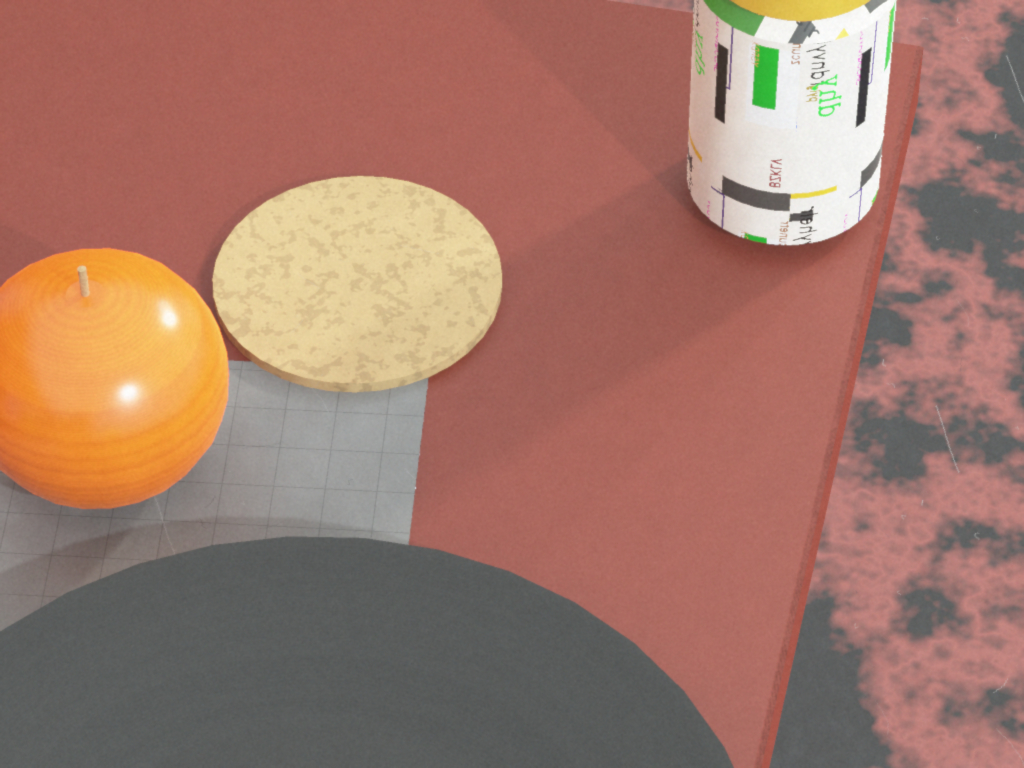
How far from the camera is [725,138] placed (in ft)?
3.633

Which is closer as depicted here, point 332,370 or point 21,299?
point 21,299

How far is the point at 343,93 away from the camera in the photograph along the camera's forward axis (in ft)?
3.897

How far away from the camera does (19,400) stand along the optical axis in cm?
101.9

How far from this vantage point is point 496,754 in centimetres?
99.5

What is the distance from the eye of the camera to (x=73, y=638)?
3.305 ft

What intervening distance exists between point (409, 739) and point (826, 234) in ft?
0.765

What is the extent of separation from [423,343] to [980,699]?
0.830 meters

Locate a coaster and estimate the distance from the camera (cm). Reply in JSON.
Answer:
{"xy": [357, 284], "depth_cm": 112.2}

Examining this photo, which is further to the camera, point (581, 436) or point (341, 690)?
point (581, 436)

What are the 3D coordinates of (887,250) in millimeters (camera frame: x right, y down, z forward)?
(219, -78, 2091)

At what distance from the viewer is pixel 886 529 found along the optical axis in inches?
76.65

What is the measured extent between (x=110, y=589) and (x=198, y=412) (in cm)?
5.8

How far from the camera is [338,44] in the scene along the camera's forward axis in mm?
1204

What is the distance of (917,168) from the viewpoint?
2137 mm

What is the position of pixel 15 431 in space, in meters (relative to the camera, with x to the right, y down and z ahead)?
(-0.141, 0.014, 1.023)

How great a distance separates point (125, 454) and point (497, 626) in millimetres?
117
